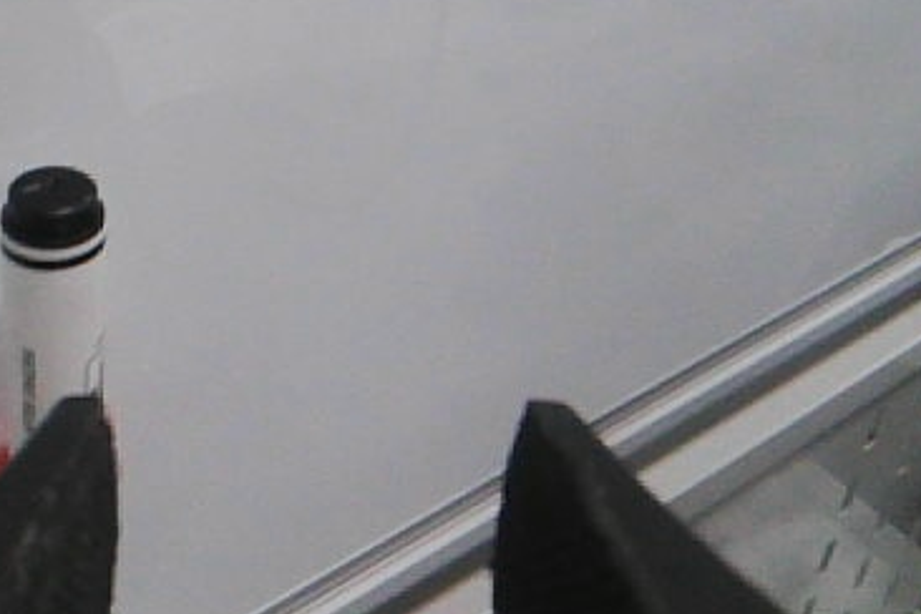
The marker lies ahead of the gripper tips, along the gripper axis, by 66 millimetres.
Relative to the jaws, the side-to-side position of the marker is 37 millimetres left.
